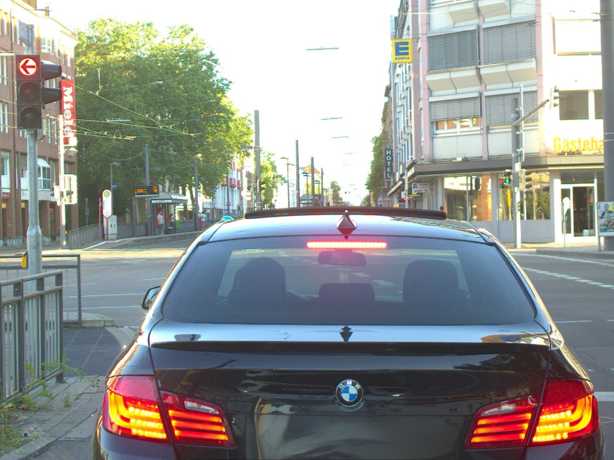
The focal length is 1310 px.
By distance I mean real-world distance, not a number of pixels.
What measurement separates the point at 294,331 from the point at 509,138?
55.7 meters

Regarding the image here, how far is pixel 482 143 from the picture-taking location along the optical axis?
59.9m

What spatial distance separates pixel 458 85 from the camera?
60699 mm

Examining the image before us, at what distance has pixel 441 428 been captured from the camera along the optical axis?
3931mm

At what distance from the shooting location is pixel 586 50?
57.0m

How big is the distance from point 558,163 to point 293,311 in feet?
176

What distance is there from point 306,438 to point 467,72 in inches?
2245

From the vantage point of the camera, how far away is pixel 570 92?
57320mm

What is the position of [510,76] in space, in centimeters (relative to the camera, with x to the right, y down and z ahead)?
(899, -677, 5836)

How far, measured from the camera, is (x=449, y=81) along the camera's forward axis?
60.9m

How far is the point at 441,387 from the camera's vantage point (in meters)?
3.92

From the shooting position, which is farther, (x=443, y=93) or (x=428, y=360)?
(x=443, y=93)

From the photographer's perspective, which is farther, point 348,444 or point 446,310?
point 446,310

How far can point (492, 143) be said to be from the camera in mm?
59500

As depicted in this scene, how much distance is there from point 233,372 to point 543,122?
54.8 m

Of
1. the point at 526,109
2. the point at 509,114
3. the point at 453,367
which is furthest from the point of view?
the point at 509,114

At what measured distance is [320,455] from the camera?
156 inches

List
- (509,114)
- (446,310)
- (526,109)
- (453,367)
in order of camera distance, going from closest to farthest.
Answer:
(453,367) < (446,310) < (526,109) < (509,114)

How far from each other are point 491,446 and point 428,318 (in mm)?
429

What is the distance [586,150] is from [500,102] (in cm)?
449

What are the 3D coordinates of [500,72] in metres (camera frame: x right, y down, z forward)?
(8.62, -6.97, 58.59)

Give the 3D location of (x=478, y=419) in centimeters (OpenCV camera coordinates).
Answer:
(51, 56, 391)
